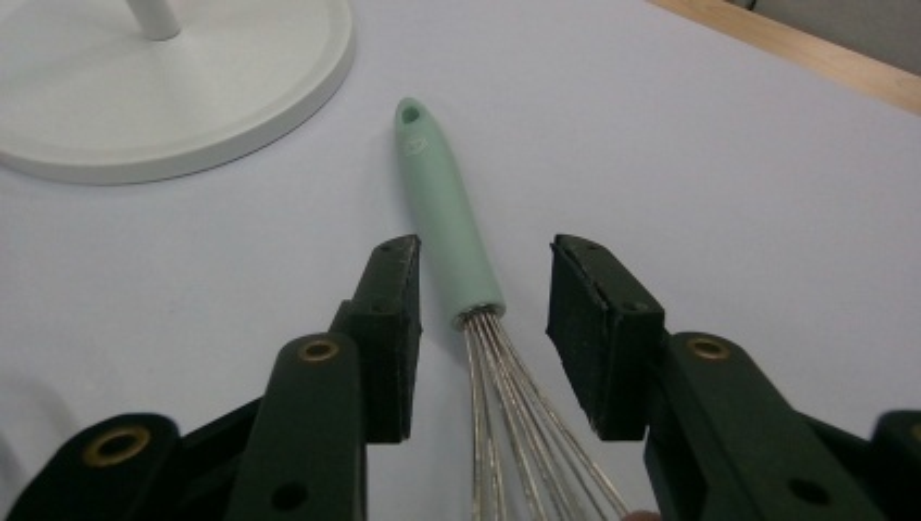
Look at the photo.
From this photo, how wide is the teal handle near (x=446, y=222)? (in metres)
Around 0.022 metres, I'd say.

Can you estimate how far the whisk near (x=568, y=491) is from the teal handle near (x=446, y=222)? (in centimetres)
Around 10.1 centimetres, point to point.

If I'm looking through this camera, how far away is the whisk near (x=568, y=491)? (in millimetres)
About 138 millimetres from the camera.

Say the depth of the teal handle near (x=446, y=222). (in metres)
Looks like 0.183 metres.

